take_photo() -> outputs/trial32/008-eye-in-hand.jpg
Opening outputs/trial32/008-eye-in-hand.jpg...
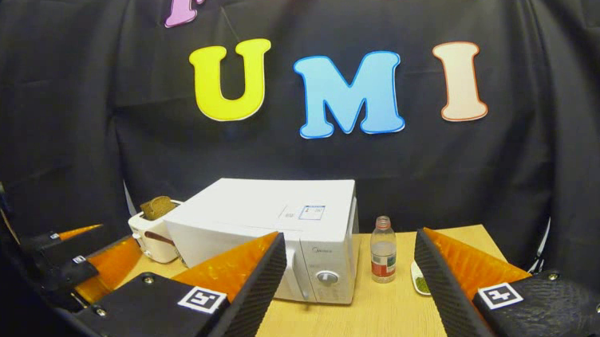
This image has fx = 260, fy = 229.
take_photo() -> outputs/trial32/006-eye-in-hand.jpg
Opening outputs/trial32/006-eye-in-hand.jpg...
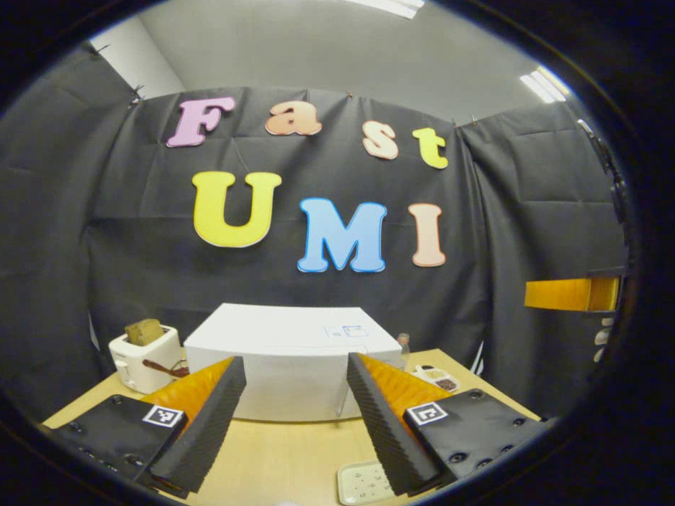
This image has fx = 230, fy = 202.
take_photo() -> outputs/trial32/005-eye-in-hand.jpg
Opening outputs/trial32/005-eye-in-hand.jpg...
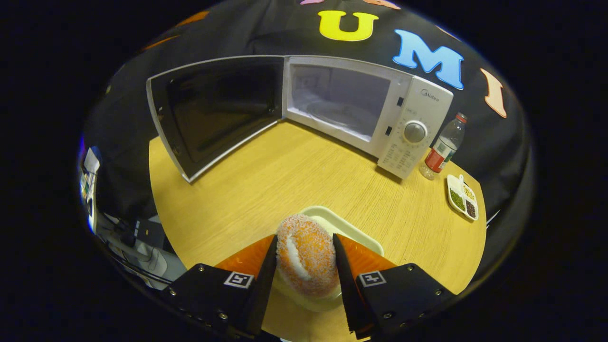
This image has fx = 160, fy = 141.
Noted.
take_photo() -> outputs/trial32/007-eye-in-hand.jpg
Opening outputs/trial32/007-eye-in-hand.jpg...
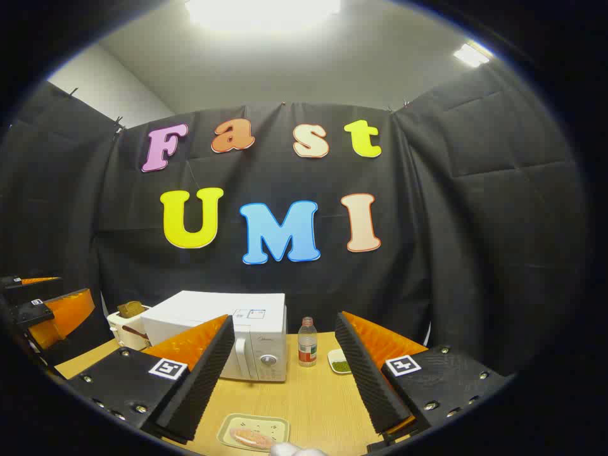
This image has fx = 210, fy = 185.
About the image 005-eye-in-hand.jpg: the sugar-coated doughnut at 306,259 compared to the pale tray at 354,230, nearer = the sugar-coated doughnut
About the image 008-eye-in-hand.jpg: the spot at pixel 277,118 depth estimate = 84.8 centimeters
